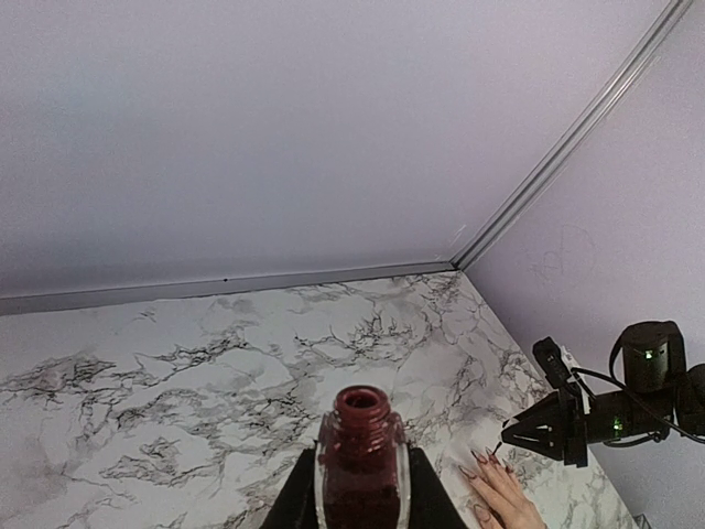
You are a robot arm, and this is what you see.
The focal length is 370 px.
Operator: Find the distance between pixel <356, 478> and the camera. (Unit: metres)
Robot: roughly 0.070 metres
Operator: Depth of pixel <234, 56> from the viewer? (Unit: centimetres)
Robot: roughly 24.1 centimetres
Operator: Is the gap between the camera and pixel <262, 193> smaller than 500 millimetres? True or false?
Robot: true
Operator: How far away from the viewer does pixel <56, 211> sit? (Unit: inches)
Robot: roughly 9.5 inches
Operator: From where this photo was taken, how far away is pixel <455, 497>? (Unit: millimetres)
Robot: roughly 366 millimetres
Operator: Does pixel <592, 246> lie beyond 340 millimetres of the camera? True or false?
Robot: true
